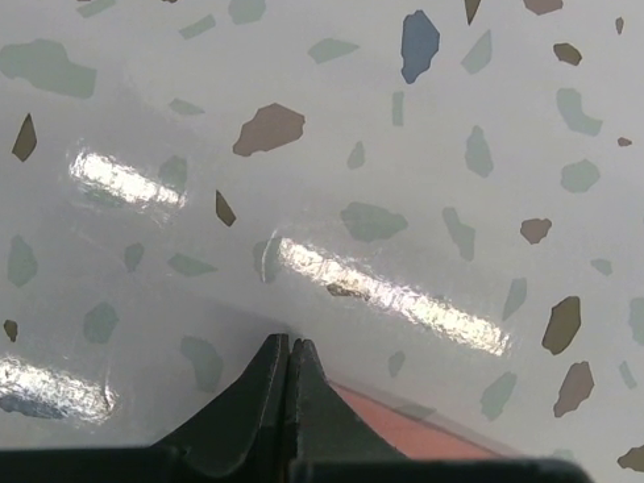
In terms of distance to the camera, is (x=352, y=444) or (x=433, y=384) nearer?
(x=352, y=444)

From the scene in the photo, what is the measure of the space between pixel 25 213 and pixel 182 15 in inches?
2.82

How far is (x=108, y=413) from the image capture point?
148mm

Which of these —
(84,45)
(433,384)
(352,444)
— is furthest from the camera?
(433,384)

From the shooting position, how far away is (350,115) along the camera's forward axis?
0.16m

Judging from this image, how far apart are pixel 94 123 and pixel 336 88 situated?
2.78 inches

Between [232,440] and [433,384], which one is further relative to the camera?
[433,384]

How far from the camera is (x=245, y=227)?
0.15m

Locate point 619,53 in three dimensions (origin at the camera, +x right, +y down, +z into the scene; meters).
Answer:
(0.099, -0.062, 0.172)

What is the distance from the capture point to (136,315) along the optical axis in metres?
0.15

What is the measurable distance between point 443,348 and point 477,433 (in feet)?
0.10

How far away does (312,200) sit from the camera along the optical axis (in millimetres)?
156

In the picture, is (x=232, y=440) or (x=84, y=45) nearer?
(x=232, y=440)

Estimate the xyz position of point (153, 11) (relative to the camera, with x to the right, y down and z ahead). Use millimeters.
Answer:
(-48, -65, 147)

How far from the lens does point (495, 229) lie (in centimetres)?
16.6

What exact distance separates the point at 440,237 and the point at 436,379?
0.05 metres

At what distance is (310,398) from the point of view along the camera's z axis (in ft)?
0.32

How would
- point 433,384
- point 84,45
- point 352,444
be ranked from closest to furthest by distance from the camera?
point 352,444 → point 84,45 → point 433,384

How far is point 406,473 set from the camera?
0.107 ft

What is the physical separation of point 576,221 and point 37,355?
17.3cm

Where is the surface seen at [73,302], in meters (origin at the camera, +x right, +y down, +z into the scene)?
(-0.071, 0.017, 0.145)

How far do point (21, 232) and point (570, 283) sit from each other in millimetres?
171

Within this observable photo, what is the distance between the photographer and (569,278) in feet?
0.56
